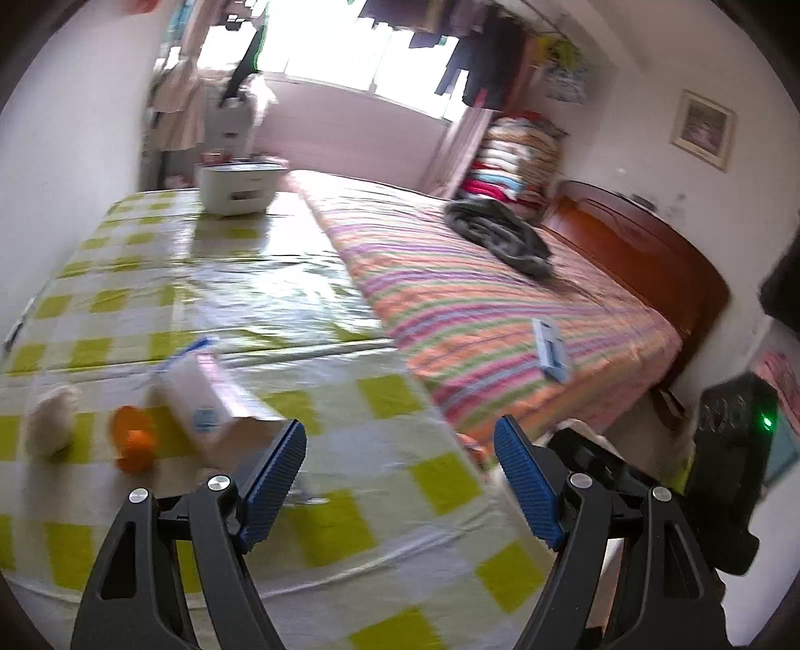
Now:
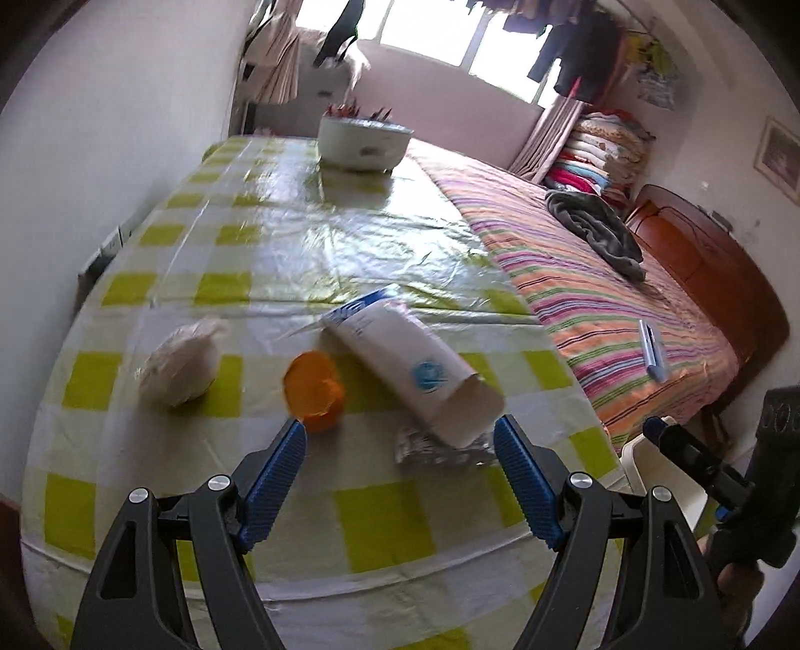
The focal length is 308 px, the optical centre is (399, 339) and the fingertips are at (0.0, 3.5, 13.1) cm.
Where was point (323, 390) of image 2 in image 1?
[127, 440]
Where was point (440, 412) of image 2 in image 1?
[216, 455]
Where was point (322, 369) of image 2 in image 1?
[135, 420]
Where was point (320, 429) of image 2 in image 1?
[136, 472]
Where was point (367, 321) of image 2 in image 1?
[177, 374]
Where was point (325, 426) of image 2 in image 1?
[138, 469]
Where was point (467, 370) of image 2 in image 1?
[245, 412]
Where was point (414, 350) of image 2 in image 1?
[198, 398]
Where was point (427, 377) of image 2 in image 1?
[201, 423]
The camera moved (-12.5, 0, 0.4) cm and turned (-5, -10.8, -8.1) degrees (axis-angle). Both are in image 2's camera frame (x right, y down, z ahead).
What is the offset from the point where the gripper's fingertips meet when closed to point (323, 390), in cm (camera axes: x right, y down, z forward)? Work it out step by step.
In image 1: (127, 440)
Lens distortion: too large to triangulate
Estimated depth: about 18.3 cm
Right of the camera: about -4.7 cm
Down from the camera: about 3.1 cm
Offset = (right, down, depth) - fingertips = (-4.7, 3.1, 18.3) - (0.0, 3.5, 13.1) = (-4.7, -0.4, 5.2) cm
Would the fingertips close on that exact spot? no
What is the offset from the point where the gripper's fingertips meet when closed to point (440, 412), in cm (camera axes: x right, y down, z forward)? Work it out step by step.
In image 1: (216, 455)
Lens distortion: too large to triangulate
Estimated depth: about 19.7 cm
Right of the camera: about 2.7 cm
Down from the camera: about 4.8 cm
Offset = (right, down, depth) - fingertips = (2.7, 4.8, 19.7) - (0.0, 3.5, 13.1) = (2.7, 1.3, 6.6) cm
Would the fingertips close on that exact spot? no
